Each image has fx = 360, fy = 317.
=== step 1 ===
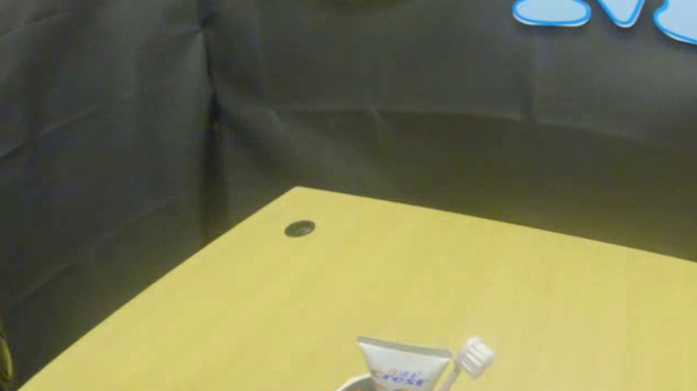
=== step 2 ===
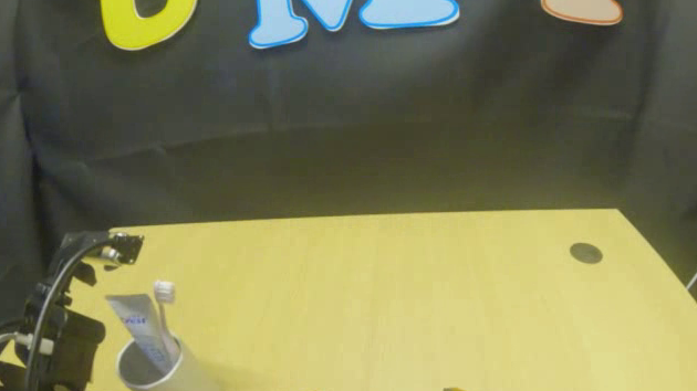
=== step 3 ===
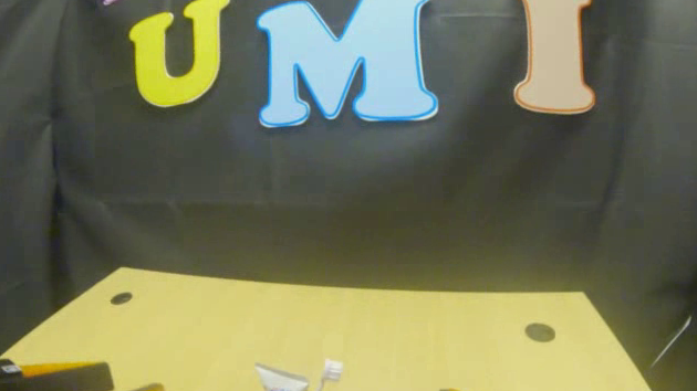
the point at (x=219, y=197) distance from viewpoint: 0.813 m.
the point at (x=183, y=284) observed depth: 0.732 m.
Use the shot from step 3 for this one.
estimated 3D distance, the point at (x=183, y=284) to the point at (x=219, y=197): 0.247 m.
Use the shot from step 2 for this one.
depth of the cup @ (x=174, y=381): 0.233 m.
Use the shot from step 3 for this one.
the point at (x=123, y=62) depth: 0.815 m.
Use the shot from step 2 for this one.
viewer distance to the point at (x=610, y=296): 0.356 m.
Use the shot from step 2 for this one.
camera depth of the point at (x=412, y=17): 0.492 m.
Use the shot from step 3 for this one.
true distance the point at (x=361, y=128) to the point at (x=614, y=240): 0.531 m.
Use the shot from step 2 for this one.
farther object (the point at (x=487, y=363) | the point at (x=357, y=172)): The point at (x=357, y=172).
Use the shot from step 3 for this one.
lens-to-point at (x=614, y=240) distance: 0.513 m.
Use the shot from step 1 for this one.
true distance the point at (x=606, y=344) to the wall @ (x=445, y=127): 0.489 m.
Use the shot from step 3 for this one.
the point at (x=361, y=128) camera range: 0.656 m.
